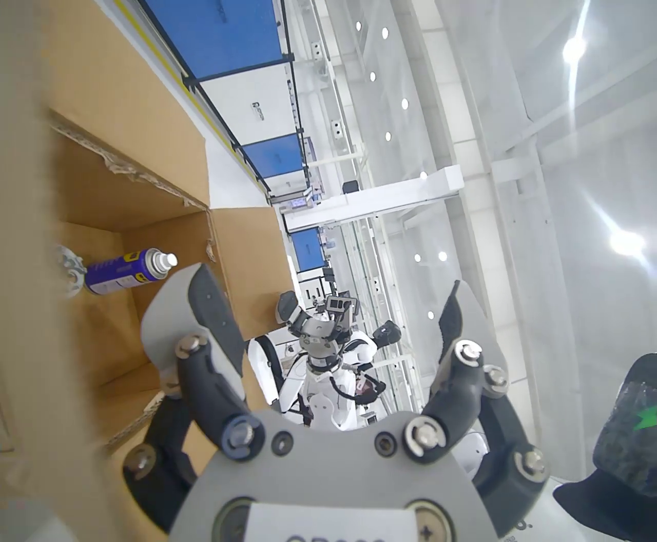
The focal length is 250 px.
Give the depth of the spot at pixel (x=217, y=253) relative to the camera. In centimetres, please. Approx. 39.1cm
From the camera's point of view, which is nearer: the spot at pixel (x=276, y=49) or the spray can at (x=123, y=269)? The spray can at (x=123, y=269)
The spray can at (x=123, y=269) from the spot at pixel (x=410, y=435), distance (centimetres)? Approx. 38.0cm
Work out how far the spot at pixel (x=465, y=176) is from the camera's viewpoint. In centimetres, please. Approx. 449.3cm
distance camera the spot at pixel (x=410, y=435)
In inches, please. Approx. 2.3in
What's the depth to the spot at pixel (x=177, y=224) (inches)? Approx. 15.3in
